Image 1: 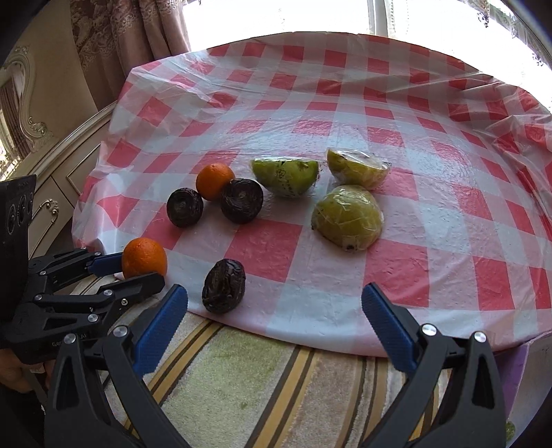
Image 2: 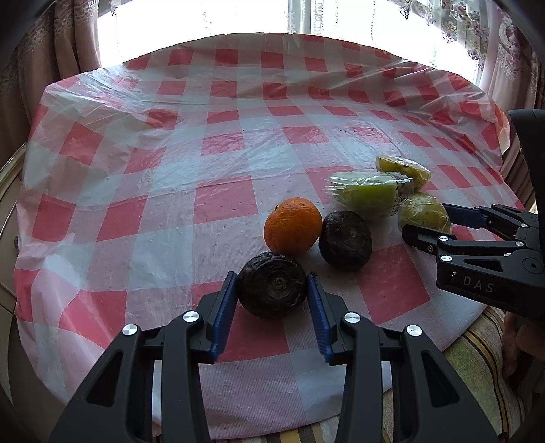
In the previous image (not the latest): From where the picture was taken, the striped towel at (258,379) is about 9.8 cm away.
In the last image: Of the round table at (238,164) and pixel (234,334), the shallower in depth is pixel (234,334).
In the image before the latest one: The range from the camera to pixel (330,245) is 16.8 cm.
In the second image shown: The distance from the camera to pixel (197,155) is 24.1 cm.
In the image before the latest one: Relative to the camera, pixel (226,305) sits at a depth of 12.7 cm.
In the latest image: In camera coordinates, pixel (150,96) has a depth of 30.2 cm.
